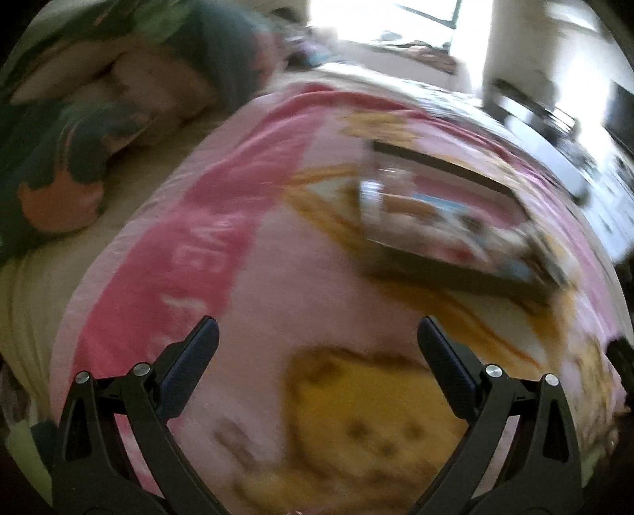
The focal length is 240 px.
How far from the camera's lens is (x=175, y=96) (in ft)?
1.05

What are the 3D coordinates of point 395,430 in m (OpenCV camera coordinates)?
(0.052, 0.119, 0.125)

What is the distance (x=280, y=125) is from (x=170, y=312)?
0.37 m

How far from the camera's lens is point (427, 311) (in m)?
0.20

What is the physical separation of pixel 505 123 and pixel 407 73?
46.82 inches

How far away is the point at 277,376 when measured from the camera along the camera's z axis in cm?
14.7

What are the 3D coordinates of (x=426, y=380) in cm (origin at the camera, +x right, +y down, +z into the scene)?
(8.3, 9.6, 15.2)

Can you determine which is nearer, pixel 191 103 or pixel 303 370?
pixel 303 370

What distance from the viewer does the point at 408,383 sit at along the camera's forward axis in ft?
0.49

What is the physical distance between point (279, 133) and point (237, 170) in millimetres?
136

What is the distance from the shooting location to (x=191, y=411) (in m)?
0.12

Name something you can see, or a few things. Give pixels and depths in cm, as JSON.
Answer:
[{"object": "dark tray", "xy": [455, 221], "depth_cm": 24.7}]

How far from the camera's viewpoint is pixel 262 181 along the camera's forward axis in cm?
29.2

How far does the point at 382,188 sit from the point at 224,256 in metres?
0.21

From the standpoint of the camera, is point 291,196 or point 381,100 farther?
point 381,100

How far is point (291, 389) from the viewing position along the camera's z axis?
14.2 cm

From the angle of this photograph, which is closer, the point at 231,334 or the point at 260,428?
the point at 260,428

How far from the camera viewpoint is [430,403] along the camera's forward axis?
139mm
